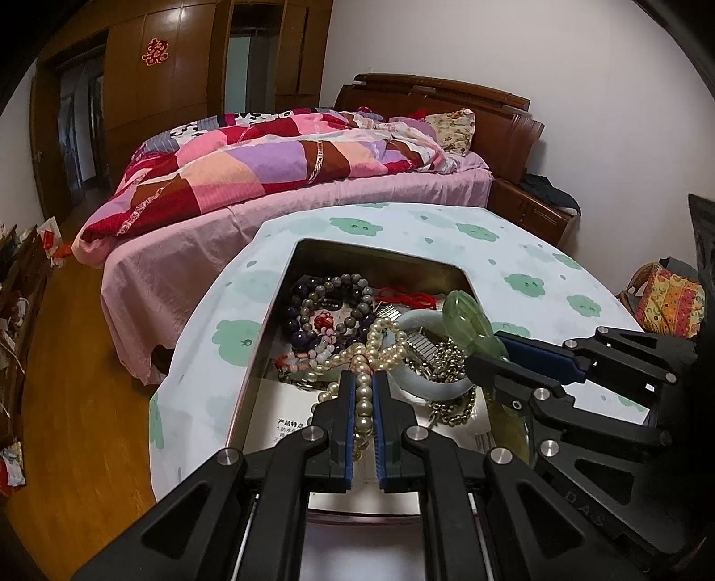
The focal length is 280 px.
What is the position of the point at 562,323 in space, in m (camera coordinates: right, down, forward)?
(0.241, 0.018, 0.263)

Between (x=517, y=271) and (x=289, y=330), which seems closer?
(x=289, y=330)

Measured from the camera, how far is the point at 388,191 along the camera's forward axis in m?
0.982

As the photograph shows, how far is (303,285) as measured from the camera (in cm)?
22.4

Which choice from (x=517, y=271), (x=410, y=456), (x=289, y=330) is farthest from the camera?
(x=517, y=271)

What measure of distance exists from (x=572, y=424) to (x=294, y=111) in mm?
2408

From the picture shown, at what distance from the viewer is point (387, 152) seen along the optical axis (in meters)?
1.088

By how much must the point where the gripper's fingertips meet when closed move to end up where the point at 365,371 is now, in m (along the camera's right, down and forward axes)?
(0.002, -0.006, -0.005)

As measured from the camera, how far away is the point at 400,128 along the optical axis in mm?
1285

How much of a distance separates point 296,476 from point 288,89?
3.551 metres

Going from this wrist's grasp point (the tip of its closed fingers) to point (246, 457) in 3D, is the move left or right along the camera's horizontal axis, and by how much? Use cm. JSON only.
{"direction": "left", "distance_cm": 3.4}

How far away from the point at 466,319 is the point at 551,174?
1942mm

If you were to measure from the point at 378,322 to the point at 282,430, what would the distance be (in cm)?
8.4

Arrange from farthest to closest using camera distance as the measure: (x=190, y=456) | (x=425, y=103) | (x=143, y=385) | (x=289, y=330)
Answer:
(x=425, y=103)
(x=143, y=385)
(x=289, y=330)
(x=190, y=456)

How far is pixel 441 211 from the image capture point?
41.2 cm

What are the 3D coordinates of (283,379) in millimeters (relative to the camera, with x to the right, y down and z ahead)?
(-50, 45, 168)

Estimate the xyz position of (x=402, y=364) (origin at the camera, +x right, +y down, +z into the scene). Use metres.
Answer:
(0.025, 0.033, 0.159)

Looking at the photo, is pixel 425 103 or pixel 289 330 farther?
pixel 425 103

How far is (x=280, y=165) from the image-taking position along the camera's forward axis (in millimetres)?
747

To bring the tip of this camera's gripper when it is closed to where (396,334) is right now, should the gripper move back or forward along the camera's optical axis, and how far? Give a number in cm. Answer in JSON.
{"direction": "forward", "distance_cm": 2.5}

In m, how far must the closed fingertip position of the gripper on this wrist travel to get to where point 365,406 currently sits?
0.026

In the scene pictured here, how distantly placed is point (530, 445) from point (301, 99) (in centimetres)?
367.4

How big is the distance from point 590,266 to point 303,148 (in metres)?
1.863

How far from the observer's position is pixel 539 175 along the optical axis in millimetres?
1426

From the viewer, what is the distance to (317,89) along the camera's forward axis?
8.534ft

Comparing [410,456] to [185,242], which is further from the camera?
[185,242]

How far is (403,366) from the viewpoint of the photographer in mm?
159
